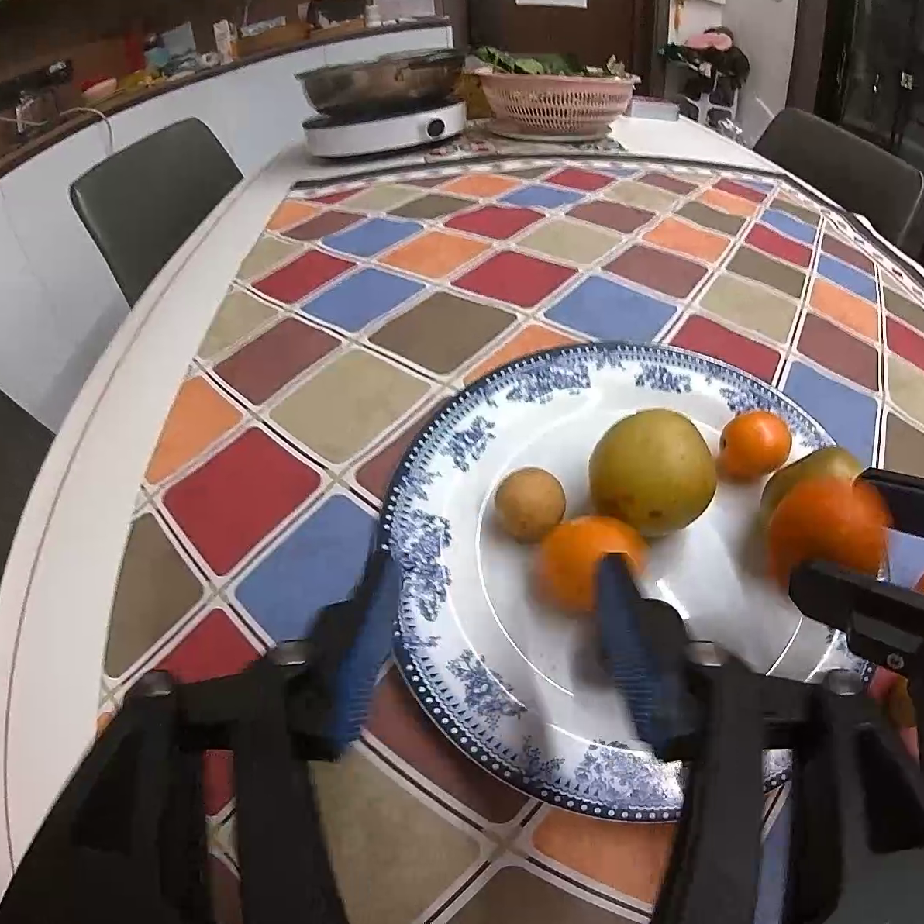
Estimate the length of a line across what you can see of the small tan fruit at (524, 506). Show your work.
Physical size ≈ 2.8 cm
Opposite edges: (501, 527), (557, 478)
Apparent size = √((557 - 501)² + (527 - 478)²) = 74 px
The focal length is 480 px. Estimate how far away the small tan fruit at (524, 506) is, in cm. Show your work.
Depth = focal length × physical size / apparent size = 480 × 2.8 / 74 = 18.2 cm
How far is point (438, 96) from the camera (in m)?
0.545
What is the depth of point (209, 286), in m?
0.350
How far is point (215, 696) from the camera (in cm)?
6.5
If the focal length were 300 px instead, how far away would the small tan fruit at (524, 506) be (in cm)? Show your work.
Depth = focal length × physical size / apparent size = 300 × 2.8 / 74 = 11.4 cm
